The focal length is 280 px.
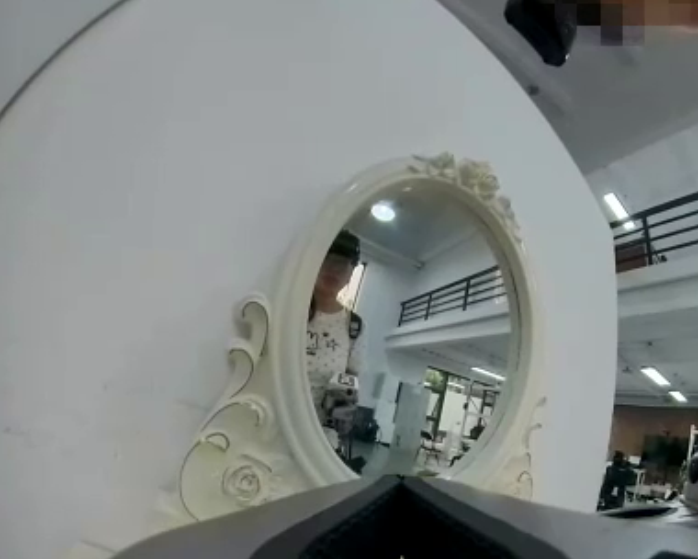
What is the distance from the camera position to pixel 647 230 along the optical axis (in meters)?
2.14

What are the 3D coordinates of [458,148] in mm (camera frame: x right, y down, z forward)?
(246, -324, 622)

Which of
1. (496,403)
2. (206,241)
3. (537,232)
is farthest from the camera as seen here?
(537,232)

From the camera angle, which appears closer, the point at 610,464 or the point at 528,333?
the point at 528,333

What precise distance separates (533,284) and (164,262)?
2.283 feet

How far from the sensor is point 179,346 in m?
0.36

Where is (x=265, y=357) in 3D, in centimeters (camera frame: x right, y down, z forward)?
(-10.8, 9.5, 34.1)

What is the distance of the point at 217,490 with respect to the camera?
0.28 meters

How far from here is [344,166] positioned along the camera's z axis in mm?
504

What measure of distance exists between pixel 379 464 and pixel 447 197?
515 mm

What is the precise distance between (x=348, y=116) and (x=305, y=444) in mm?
580

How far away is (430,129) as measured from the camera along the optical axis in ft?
1.99

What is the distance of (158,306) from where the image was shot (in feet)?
1.19

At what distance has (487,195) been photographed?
1.785 feet

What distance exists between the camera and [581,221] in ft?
2.69

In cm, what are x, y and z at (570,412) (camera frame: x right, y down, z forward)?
(58.8, 33.7, 53.2)

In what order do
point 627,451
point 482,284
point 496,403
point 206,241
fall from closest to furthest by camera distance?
1. point 206,241
2. point 496,403
3. point 482,284
4. point 627,451

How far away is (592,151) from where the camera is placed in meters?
3.46

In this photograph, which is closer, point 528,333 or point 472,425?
point 472,425

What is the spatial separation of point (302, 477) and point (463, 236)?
528mm

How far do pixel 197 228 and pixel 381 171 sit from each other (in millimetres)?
301

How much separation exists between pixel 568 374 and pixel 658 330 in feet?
10.89
